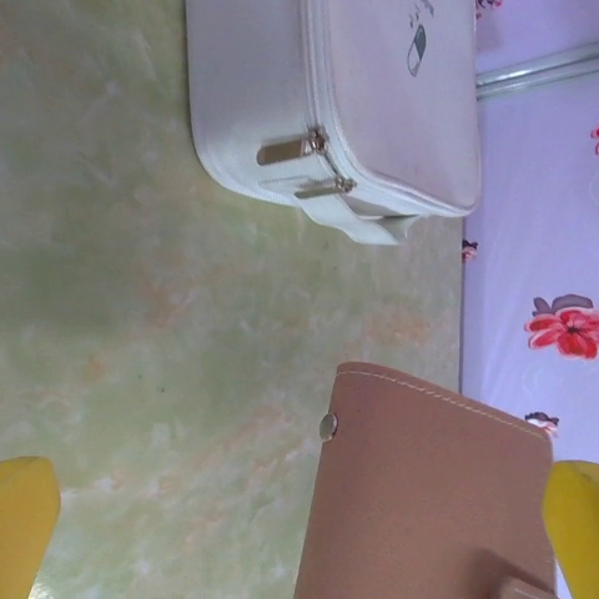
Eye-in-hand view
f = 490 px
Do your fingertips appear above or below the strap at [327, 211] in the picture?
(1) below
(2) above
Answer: (1) below
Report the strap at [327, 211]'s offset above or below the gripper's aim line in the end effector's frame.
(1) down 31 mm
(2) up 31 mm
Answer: (1) down 31 mm
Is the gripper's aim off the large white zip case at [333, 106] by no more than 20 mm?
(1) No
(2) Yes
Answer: (1) No
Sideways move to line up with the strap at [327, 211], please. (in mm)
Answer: right 16 mm
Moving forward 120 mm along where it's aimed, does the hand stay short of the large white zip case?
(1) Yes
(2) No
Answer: (1) Yes
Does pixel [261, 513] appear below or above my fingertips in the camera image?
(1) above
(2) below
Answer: (2) below
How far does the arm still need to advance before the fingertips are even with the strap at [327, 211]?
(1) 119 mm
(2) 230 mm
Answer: (2) 230 mm
